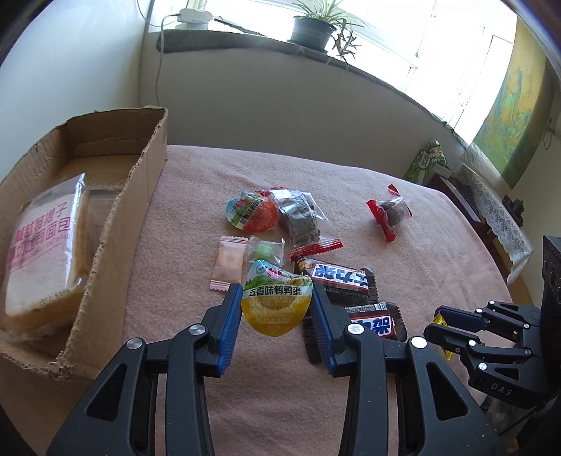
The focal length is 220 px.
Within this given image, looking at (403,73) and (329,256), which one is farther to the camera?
(403,73)

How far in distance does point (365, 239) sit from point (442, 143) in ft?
3.401

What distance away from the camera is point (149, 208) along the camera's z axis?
0.570ft

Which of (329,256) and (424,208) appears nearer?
(329,256)

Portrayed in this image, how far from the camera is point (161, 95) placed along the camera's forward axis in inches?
18.83

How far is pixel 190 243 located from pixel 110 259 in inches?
3.10

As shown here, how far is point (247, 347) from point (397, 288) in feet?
0.513

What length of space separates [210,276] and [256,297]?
0.181 ft

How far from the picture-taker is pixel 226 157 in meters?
0.255

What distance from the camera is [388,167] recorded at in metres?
0.871

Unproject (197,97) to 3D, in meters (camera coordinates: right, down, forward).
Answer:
(-0.234, -0.401, 0.517)

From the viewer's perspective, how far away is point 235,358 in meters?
0.113

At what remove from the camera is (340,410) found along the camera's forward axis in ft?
0.330

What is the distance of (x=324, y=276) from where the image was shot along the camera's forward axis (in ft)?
0.500

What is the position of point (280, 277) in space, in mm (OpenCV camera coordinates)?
(2, 24, 117)

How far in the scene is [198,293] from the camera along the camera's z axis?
138 mm

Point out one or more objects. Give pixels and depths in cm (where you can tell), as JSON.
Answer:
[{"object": "snack packet", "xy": [251, 212], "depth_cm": 18.2}, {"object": "open brown cardboard box", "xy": [147, 168], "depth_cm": 14.5}, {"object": "pale orange candy sachet", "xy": [228, 263], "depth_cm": 15.8}, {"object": "small clear-wrapped green sweet", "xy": [265, 250]}]

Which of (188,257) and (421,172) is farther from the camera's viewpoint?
(421,172)
